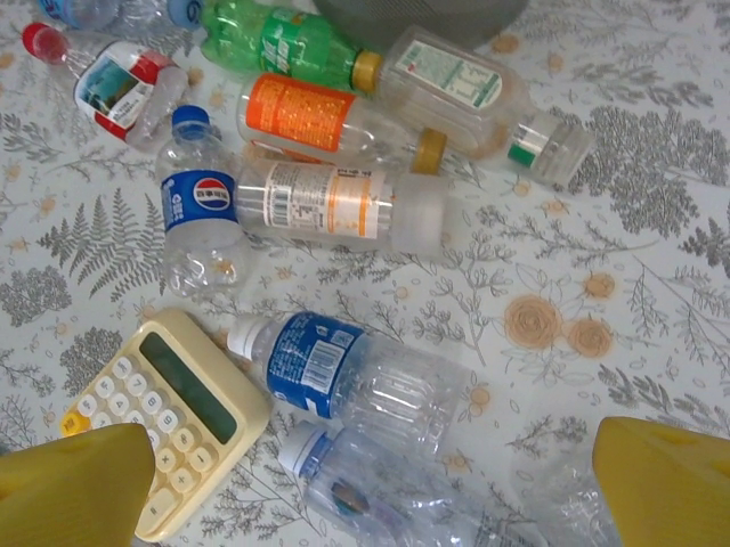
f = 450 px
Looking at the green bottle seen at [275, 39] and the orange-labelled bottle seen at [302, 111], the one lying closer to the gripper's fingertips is the orange-labelled bottle.
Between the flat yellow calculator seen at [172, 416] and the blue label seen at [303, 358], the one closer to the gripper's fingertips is the blue label.
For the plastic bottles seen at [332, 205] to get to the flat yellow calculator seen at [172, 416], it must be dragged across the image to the left.
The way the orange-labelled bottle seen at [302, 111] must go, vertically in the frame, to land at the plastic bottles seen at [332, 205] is down.
